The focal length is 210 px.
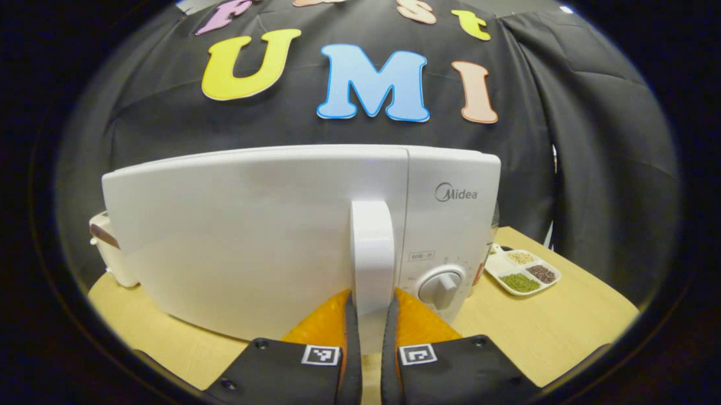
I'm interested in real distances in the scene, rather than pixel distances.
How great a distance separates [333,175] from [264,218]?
5.5 cm

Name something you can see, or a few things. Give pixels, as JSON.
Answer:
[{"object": "table", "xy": [558, 330]}]

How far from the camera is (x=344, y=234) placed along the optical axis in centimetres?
13.4

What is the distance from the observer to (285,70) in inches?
19.40

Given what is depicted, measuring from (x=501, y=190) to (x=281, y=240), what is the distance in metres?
0.778

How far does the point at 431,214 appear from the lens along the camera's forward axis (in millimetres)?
137

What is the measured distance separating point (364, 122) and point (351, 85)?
0.487ft

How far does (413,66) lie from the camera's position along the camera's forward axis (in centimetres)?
55.5

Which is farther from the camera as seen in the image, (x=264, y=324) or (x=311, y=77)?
(x=311, y=77)

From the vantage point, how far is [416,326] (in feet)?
0.293

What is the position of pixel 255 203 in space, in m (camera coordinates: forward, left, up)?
(0.123, 0.068, -0.001)

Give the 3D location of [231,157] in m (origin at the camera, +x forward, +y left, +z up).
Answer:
(0.114, 0.084, 0.032)

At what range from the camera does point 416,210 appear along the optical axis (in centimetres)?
13.5

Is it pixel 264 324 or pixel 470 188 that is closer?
pixel 470 188

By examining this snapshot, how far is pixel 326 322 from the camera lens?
97 millimetres

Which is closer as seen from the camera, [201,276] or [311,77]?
[201,276]

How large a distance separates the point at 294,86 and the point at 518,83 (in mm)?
958

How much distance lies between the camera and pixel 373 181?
126 millimetres
